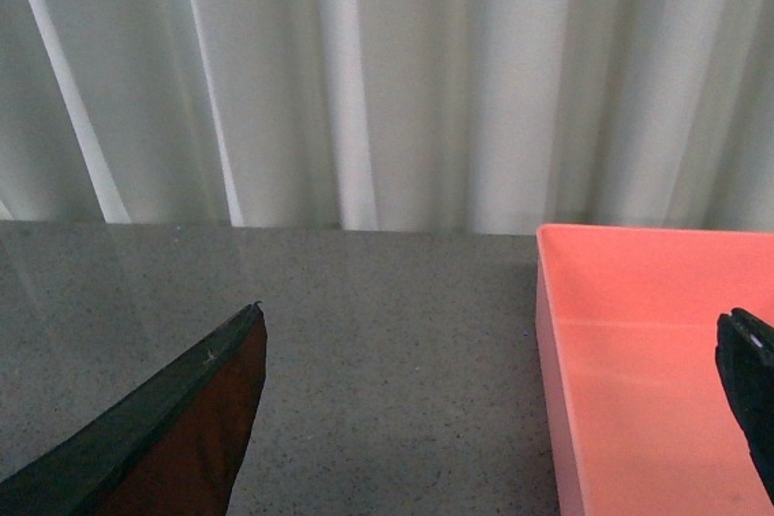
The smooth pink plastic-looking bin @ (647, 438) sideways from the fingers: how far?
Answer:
From here, 15.0 centimeters to the right.
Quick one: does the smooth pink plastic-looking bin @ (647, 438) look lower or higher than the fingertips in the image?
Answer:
The smooth pink plastic-looking bin @ (647, 438) is lower in the image.
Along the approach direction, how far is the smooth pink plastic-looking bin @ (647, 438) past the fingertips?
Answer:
18.7 centimeters ahead.
